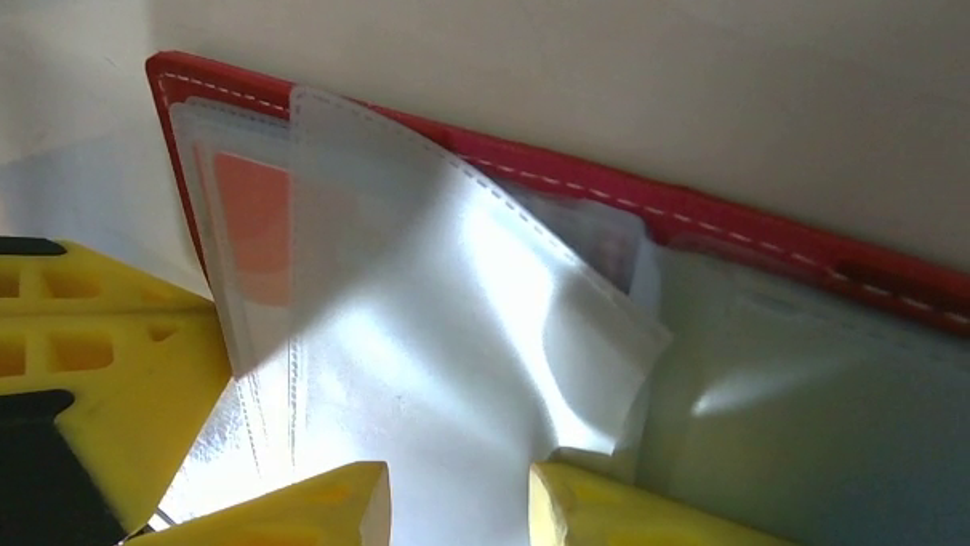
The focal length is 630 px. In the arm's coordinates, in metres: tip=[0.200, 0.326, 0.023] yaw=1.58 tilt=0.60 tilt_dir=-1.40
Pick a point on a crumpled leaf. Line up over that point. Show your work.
Crumpled leaf: pixel (426, 316)
Where the gripper would land: (486, 464)
Error right in the image: about -0.011 m
Error up in the image: about 0.024 m
Image right, in the arm's axes = (cos(yaw), sin(yaw)) = (cos(1.58), sin(1.58)) = (-0.009, 1.000)
Image up, in the arm's axes = (-sin(yaw), cos(yaw)) = (-1.000, -0.009)
Move = error right * image right + error up * image up = -0.011 * (-0.009, 1.000) + 0.024 * (-1.000, -0.009) = (-0.024, -0.011) m
Target = tip + move = (0.200, 0.326) + (-0.024, -0.011) = (0.176, 0.315) m
Length of the move = sqrt((-0.024)^2 + (-0.011)^2) = 0.026 m
Lined up before moving (within 0.02 m)? 0.026 >= 0.02, so no
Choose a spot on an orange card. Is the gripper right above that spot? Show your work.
Orange card: pixel (252, 220)
Where the gripper would land: (486, 464)
Error right in the image: about -0.045 m
Error up in the image: about 0.030 m
Image right, in the arm's axes = (cos(yaw), sin(yaw)) = (cos(1.58), sin(1.58)) = (-0.009, 1.000)
Image up, in the arm's axes = (-sin(yaw), cos(yaw)) = (-1.000, -0.009)
Move = error right * image right + error up * image up = -0.045 * (-0.009, 1.000) + 0.030 * (-1.000, -0.009) = (-0.030, -0.045) m
Target = tip + move = (0.200, 0.326) + (-0.030, -0.045) = (0.170, 0.281) m
Length of the move = sqrt((-0.030)^2 + (-0.045)^2) = 0.054 m
Lined up (within 0.02 m)? 0.054 >= 0.02, so no
